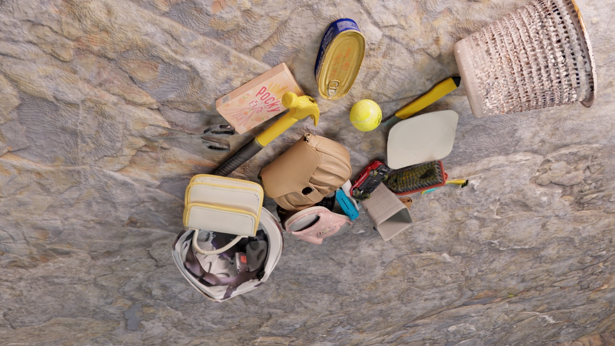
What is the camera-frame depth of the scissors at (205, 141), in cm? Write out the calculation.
Opposite edges: (150, 125), (232, 126)
Physical size across the view ≈ 16.4 cm
Size in the image = √((232 − 150)² + (126 − 125)²) = 82 px
Focal length ≈ 440 px
Distance = focal length × physical size / size in the image = 440 × 16.4 / 82 = 88.0 cm
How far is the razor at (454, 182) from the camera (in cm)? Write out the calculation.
Opposite edges: (421, 191), (468, 183)
Physical size across the view ≈ 12.7 cm
Size in the image = √((468 − 421)² + (191 − 183)²) = 48 px
Distance = focal length × physical size / size in the image = 440 × 12.7 / 48 = 116.4 cm
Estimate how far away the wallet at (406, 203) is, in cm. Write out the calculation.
Opposite edges: (373, 226), (412, 201)
Physical size across the view ≈ 13.1 cm
Size in the image = √((412 − 373)² + (226 − 201)²) = 46 px
Distance = focal length × physical size / size in the image = 440 × 13.1 / 46 = 125.3 cm
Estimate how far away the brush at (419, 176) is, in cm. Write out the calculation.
Opposite edges: (386, 187), (445, 172)
Physical size across the view ≈ 15.0 cm
Size in the image = √((445 − 386)² + (187 − 172)²) = 61 px
Distance = focal length × physical size / size in the image = 440 × 15.0 / 61 = 108.2 cm
